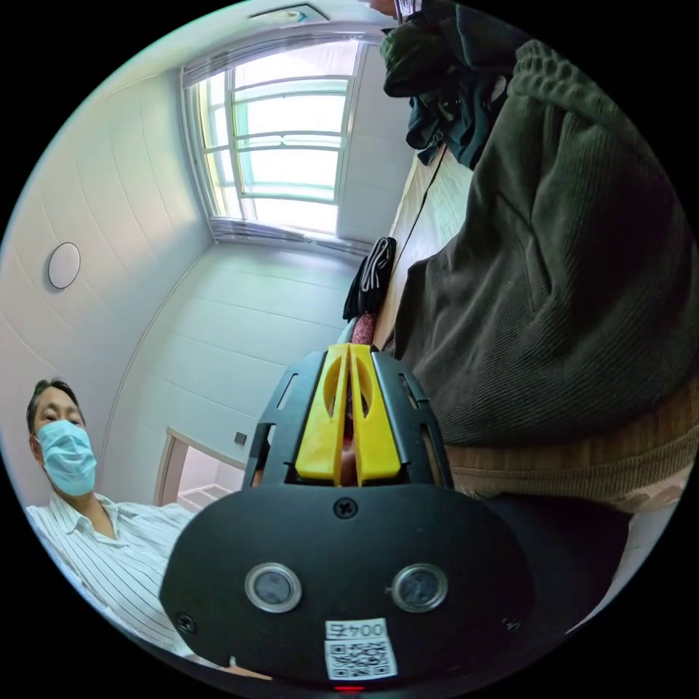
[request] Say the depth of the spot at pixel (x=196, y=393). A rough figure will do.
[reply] Roughly 1.7 meters from the viewpoint.
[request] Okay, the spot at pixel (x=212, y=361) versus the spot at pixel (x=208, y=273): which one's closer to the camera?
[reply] The spot at pixel (x=212, y=361) is in front.
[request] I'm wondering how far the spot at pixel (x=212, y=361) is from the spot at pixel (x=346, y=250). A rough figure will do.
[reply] Approximately 2.1 meters.
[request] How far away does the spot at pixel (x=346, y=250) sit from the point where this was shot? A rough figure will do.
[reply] Maybe 2.5 meters.
